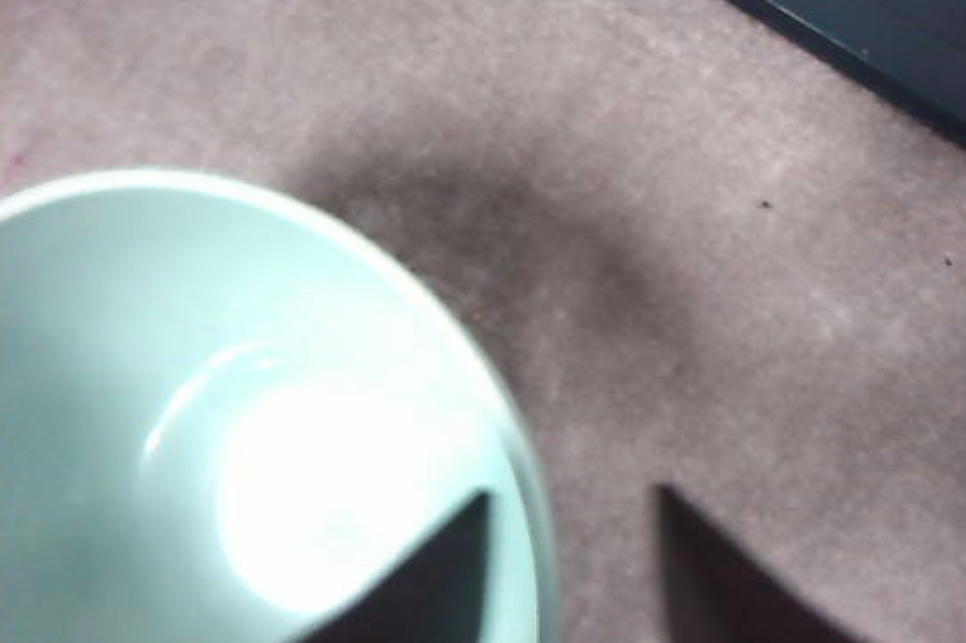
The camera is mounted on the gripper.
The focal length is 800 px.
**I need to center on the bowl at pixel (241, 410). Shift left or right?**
Left.

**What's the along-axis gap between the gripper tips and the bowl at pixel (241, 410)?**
1.7 in.

